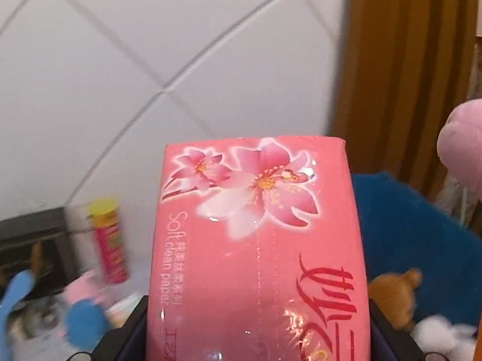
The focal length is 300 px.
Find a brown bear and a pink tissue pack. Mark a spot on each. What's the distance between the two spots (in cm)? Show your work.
Brown bear: pixel (395, 296), depth ≈ 51.3 cm
Pink tissue pack: pixel (256, 272), depth ≈ 9.8 cm
Offset across the image ≈ 30.3 cm
Depth offset = 51.3 − 9.8 = 41.5 cm
Straight-line distance = √(offset across the image² + depth offset²) = √(30.3² + 41.5²) = 51.4 cm
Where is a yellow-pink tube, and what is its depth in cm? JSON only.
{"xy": [107, 243], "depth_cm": 60.6}
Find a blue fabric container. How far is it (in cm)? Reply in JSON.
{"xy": [415, 229], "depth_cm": 54.5}
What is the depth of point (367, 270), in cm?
68.7
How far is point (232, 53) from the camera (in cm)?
60.3
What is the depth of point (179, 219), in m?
0.108
